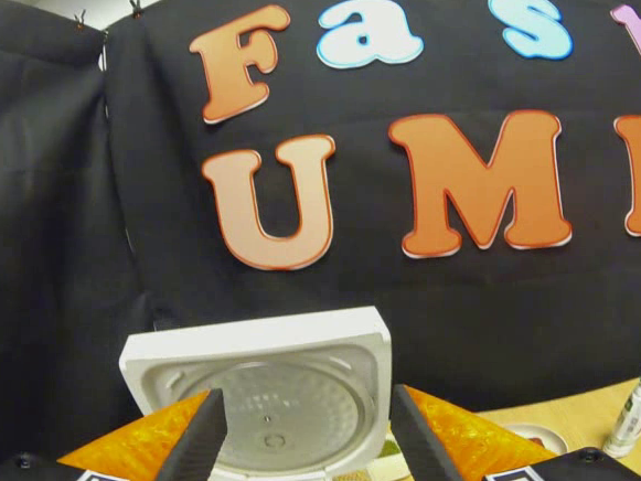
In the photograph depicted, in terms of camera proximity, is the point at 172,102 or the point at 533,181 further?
the point at 172,102

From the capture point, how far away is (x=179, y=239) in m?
0.927

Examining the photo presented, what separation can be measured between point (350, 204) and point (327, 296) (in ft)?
0.789

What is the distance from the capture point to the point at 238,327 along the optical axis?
0.928ft

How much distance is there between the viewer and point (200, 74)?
834 millimetres

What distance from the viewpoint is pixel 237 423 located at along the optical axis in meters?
0.303

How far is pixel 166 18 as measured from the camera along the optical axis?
2.737 feet

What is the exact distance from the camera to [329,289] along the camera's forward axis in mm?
787

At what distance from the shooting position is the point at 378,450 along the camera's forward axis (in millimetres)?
324

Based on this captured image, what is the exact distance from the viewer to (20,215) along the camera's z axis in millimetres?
567

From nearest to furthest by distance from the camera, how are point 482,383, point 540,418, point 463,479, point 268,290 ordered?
point 463,479
point 540,418
point 482,383
point 268,290

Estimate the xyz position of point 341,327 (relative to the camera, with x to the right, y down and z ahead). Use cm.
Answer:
(1.7, 7.8, 27.4)

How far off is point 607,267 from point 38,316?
1240 mm

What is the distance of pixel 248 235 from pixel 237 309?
0.246 meters

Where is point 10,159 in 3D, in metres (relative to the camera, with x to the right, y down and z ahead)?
(-0.693, -0.219, 0.545)

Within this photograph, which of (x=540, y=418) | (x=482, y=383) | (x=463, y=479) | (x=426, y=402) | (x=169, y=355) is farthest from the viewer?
(x=482, y=383)

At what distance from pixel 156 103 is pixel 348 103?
59.3 centimetres

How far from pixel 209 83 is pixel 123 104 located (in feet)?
1.073

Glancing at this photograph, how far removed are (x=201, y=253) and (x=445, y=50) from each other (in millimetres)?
839

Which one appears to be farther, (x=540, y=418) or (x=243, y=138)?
(x=243, y=138)

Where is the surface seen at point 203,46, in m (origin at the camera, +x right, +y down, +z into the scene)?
(-0.320, -0.626, 0.817)

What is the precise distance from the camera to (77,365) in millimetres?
651

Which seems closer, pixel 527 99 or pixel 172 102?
pixel 527 99
